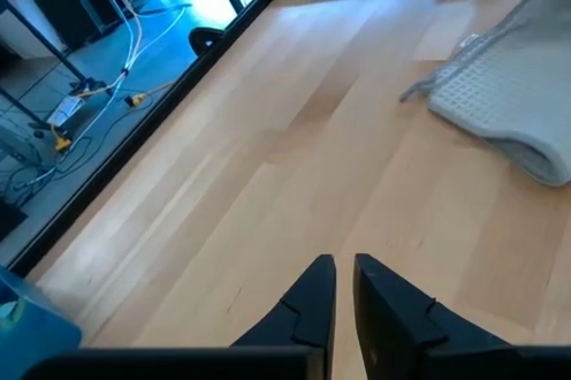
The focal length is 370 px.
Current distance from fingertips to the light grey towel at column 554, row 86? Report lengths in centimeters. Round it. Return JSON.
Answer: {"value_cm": 31}
